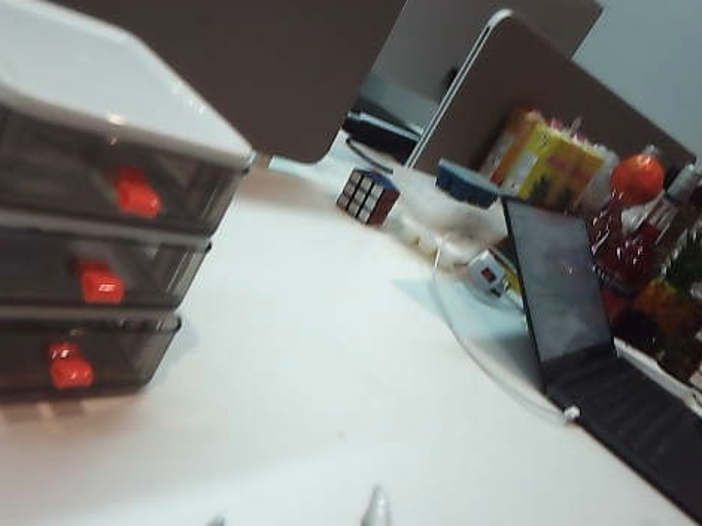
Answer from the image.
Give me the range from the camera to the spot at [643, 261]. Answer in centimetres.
About 108.2 centimetres.
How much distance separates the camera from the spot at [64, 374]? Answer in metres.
About 0.337 metres.
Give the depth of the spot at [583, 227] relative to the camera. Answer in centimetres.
About 98.0 centimetres.
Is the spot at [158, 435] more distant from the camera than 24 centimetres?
Yes.
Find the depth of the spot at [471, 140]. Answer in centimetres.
About 114.7 centimetres.
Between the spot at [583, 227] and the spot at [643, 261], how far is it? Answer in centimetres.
About 17.3 centimetres.
